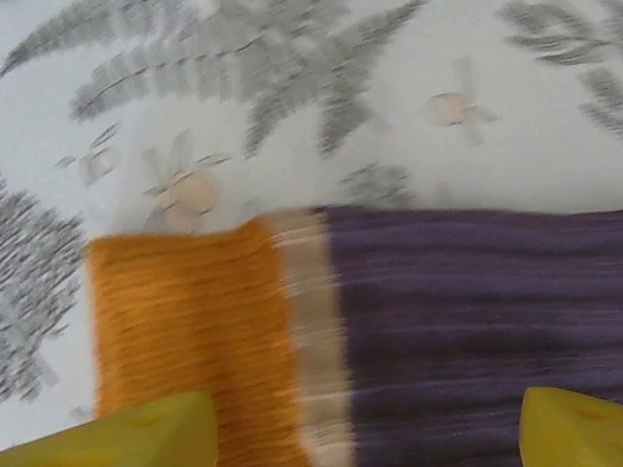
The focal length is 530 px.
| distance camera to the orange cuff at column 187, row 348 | 120 millimetres |
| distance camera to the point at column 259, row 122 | 135 millimetres |
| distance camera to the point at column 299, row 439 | 120 millimetres |
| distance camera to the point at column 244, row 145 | 135 millimetres |
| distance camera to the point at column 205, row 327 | 121 millimetres |
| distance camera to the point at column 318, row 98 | 133 millimetres |
